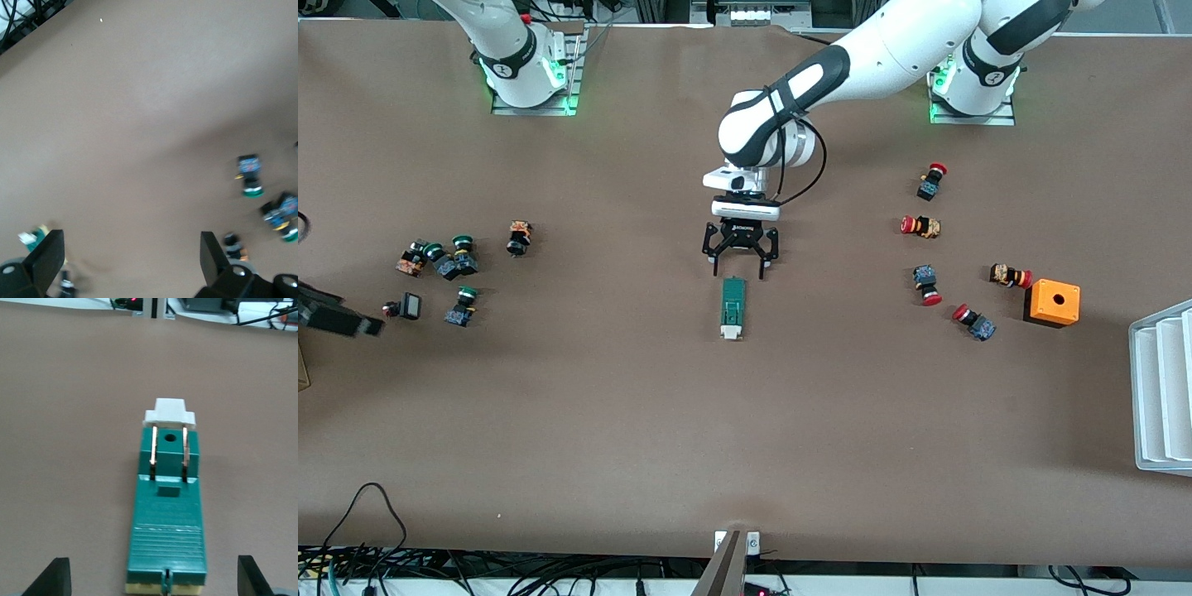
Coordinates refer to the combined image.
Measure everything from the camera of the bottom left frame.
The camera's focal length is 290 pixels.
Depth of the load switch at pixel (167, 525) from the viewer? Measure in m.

approx. 0.164 m

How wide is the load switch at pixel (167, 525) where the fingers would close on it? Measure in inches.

approx. 1.6 in

